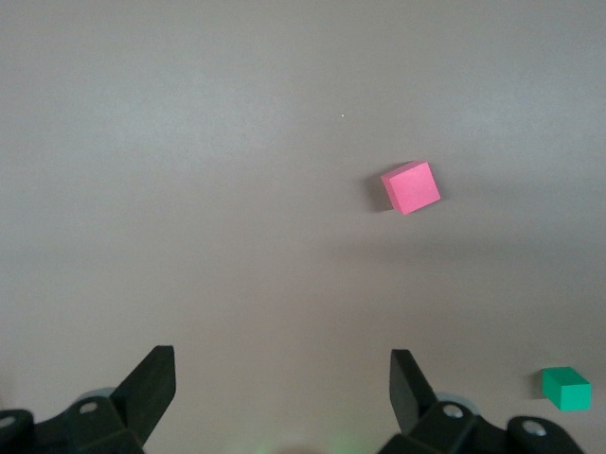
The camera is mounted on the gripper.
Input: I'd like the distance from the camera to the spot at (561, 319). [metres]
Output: 0.637
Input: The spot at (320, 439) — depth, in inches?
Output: 27.5
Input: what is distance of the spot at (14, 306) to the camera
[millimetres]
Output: 643
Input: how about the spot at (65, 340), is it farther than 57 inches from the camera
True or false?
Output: false
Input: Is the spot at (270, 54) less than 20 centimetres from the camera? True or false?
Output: false
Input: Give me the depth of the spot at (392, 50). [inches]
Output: 21.6
